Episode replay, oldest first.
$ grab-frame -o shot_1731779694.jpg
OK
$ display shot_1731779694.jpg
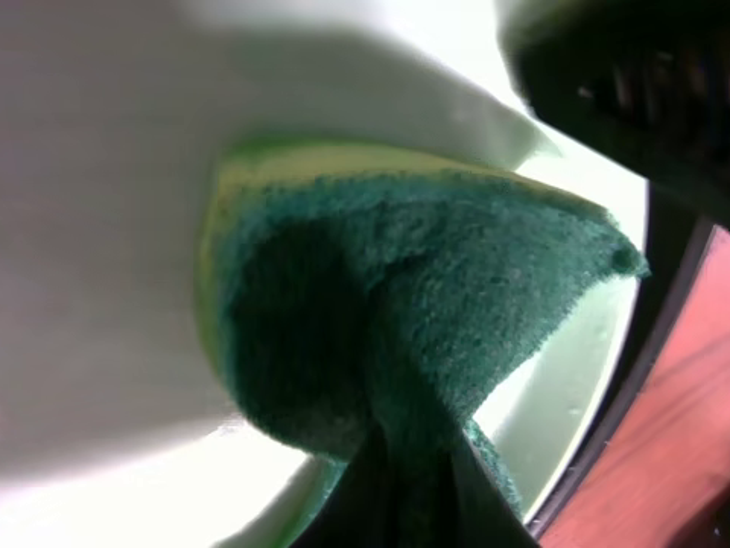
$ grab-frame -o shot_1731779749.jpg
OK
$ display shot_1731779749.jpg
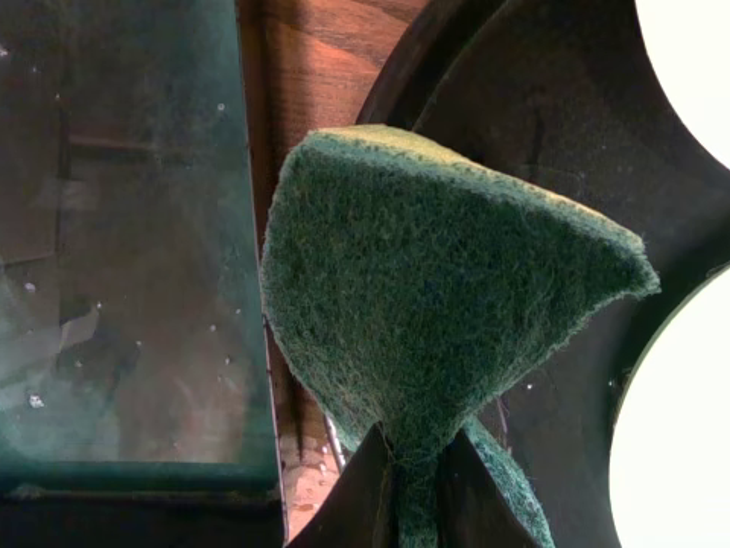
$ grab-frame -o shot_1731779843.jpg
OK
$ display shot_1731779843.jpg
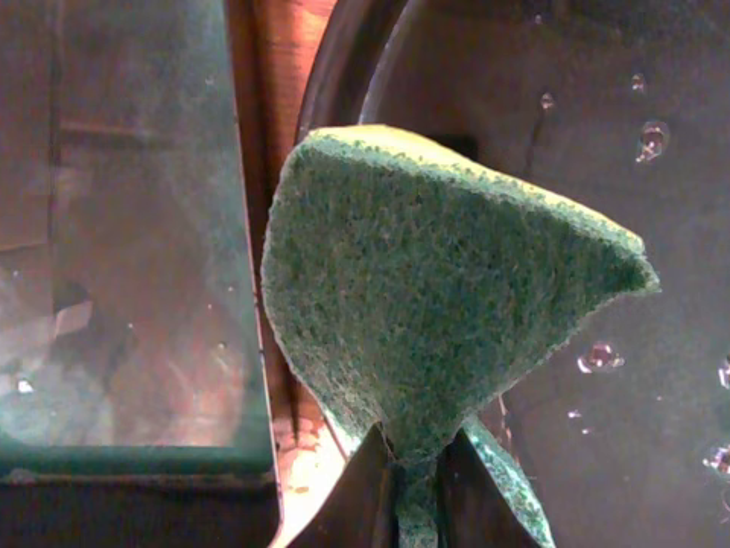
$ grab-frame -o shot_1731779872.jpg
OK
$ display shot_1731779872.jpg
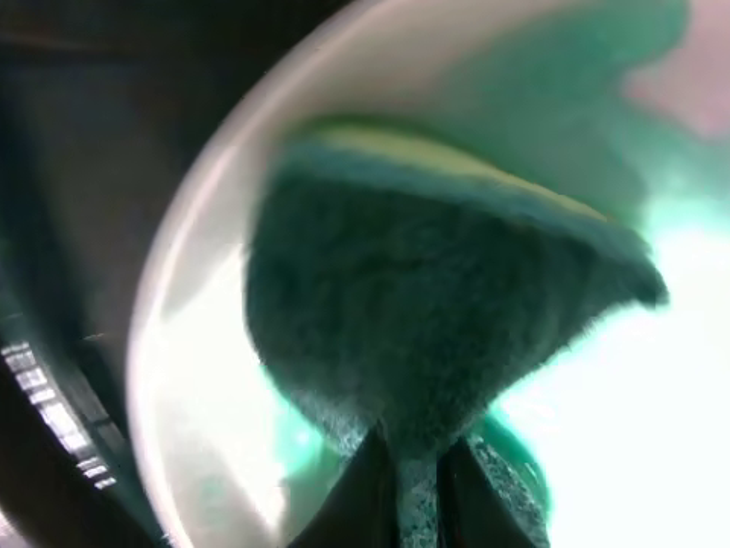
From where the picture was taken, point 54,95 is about 10 centimetres away.
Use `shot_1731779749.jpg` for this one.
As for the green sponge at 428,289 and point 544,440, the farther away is point 544,440.
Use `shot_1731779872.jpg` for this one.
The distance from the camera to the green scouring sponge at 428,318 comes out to 8 centimetres.
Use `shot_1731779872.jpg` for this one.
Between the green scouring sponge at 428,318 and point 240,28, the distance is 6 centimetres.
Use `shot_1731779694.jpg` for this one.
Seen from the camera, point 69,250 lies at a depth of 8 centimetres.
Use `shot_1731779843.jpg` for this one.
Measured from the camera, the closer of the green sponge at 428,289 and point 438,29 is the green sponge at 428,289.
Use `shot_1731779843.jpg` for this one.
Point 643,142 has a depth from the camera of 17 centimetres.
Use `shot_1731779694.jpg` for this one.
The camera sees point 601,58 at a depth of 7 centimetres.
